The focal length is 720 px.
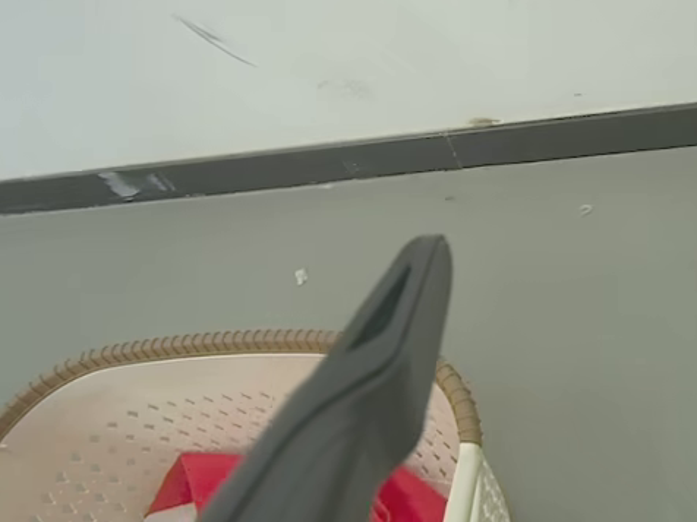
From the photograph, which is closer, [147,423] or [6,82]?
[147,423]

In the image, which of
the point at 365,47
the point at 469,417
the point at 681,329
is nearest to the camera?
the point at 469,417

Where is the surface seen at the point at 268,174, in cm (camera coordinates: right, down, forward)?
(-7.2, -8.3, 72.8)

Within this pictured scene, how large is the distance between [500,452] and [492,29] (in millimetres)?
300

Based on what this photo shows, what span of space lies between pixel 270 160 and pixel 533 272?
0.936ft

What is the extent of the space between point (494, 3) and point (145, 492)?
398mm

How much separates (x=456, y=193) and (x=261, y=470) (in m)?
0.575

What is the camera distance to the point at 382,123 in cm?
63.5

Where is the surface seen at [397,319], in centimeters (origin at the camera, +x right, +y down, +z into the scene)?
(0.6, 0.7, 9.2)

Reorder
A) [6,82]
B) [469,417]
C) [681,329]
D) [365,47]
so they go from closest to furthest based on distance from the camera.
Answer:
1. [469,417]
2. [681,329]
3. [365,47]
4. [6,82]

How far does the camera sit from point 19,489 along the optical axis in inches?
17.93

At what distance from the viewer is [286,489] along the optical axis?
73 mm

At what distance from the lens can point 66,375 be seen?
0.454 m

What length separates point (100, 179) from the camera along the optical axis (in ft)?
2.639

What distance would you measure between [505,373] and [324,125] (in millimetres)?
280

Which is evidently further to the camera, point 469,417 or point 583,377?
point 583,377

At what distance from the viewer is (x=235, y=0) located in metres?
0.568

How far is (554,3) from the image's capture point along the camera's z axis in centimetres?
48.4

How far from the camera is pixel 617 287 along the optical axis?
1.675 ft

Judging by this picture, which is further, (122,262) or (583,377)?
(122,262)

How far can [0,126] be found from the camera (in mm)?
779

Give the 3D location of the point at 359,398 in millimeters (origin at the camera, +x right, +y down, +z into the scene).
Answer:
(1, 15, 82)

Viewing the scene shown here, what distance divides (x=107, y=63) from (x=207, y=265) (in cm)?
18.9
